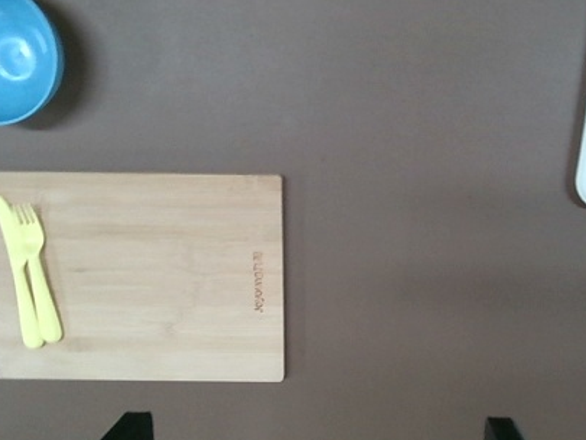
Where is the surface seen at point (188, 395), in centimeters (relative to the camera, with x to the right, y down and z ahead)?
(-12.1, 20.7, 67.1)

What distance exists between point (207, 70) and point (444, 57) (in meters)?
0.248

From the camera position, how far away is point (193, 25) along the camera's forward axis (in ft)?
1.944

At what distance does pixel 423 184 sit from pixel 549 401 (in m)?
0.308

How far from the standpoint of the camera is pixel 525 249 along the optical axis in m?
0.608

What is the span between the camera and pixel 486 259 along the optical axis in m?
0.613

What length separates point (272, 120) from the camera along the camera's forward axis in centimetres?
60.4

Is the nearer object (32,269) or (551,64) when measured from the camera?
(551,64)

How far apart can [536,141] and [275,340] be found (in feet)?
1.194

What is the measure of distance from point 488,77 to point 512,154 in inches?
3.40

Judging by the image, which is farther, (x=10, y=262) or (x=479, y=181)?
(x=10, y=262)

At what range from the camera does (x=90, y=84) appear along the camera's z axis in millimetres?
612

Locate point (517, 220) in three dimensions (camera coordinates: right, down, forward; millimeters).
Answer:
(250, 1, 603)

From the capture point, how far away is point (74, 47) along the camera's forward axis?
23.88 inches

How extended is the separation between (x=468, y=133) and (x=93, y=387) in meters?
0.518

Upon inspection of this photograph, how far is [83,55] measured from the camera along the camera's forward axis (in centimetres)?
60.7

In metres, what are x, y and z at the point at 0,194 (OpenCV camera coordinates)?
(-0.309, -0.027, 0.633)

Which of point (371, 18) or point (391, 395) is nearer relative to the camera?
point (371, 18)

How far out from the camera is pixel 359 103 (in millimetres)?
594

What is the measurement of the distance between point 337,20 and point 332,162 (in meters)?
0.146

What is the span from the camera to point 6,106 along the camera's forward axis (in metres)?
0.599
